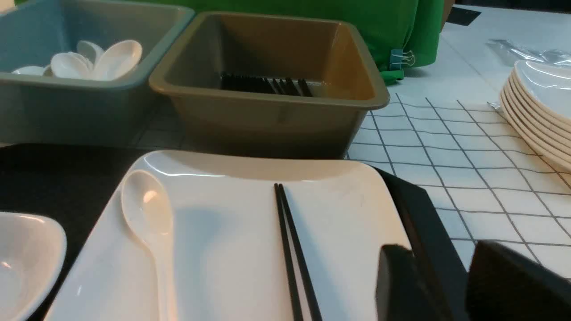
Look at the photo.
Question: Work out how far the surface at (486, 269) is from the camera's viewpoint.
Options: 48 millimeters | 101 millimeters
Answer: 101 millimeters

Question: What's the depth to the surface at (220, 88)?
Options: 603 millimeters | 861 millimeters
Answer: 603 millimeters

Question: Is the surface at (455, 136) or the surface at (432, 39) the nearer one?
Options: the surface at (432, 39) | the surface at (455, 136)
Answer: the surface at (455, 136)

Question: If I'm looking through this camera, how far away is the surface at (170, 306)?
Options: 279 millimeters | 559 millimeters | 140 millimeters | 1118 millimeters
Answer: 279 millimeters

